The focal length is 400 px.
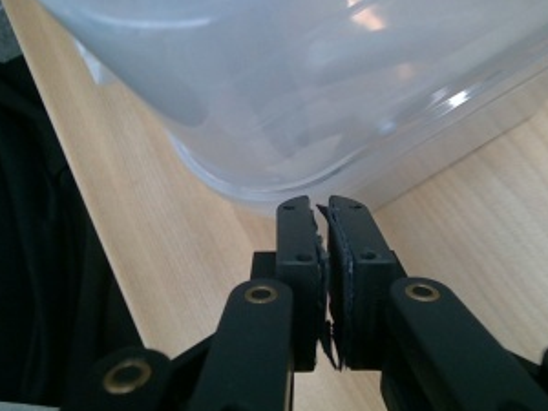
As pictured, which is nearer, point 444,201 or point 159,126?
point 444,201

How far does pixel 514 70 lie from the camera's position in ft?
0.378

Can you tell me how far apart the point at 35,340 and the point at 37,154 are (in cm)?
13.5

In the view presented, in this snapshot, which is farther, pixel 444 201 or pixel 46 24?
pixel 46 24

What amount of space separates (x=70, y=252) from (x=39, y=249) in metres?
0.019

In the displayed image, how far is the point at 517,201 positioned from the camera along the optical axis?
8.04 inches

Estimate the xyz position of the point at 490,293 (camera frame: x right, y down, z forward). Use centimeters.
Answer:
(11.0, 4.4, 19.7)

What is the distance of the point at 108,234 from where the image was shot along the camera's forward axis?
247 millimetres

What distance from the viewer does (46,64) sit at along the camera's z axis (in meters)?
0.288

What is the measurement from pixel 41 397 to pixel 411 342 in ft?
0.868

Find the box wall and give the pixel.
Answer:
[338,72]

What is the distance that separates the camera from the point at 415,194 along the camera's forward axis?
0.215m

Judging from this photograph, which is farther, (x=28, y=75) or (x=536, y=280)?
(x=28, y=75)

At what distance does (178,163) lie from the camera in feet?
0.813

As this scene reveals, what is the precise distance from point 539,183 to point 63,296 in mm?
291

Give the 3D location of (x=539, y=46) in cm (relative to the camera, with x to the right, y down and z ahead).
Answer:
(7.7, -4.6, 11.2)

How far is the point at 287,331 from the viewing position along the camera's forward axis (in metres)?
0.061

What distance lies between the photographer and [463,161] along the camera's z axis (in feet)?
0.703
